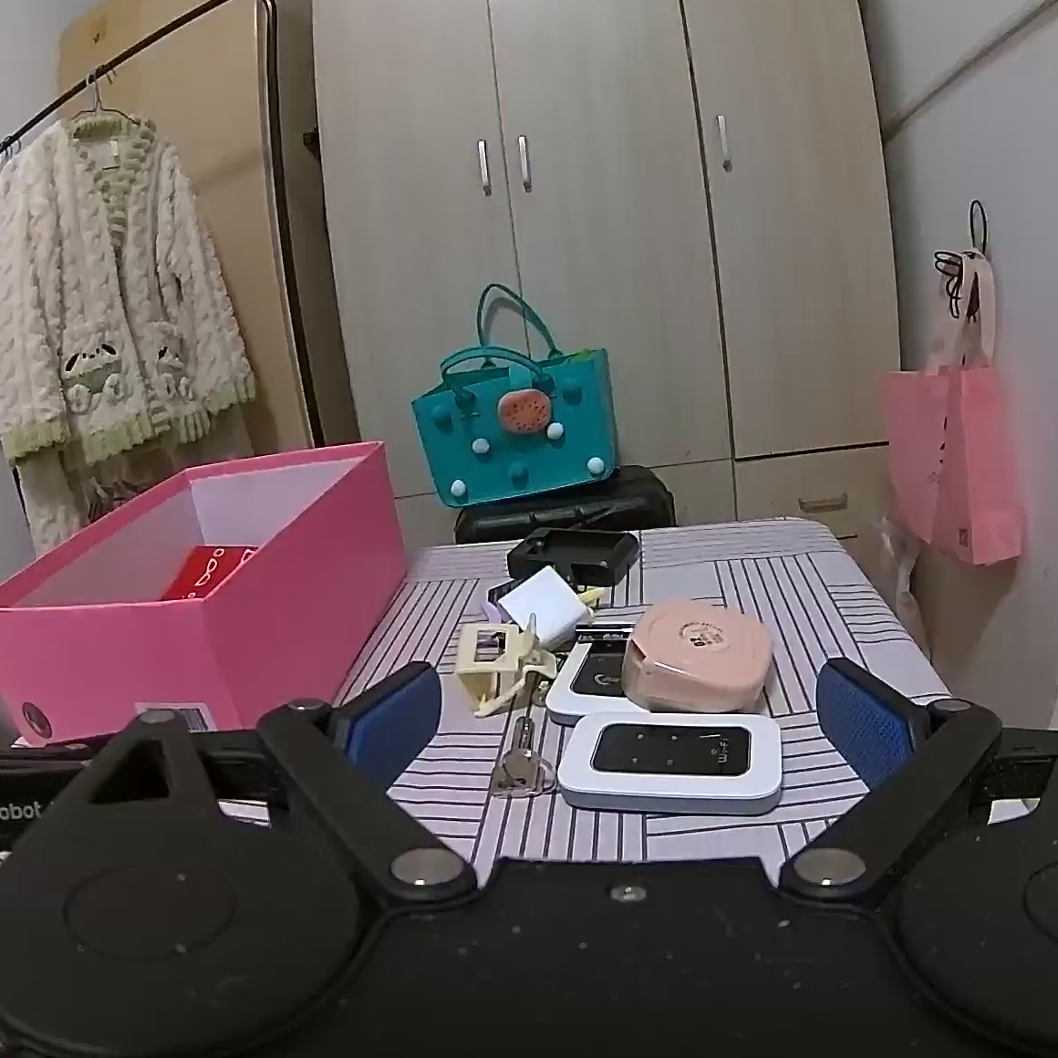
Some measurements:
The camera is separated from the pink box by 25.3 centimeters.
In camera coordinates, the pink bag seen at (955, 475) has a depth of 87.9 centimeters.
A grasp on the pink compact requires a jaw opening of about 7.4 centimeters.
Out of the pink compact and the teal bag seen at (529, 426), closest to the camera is the pink compact.
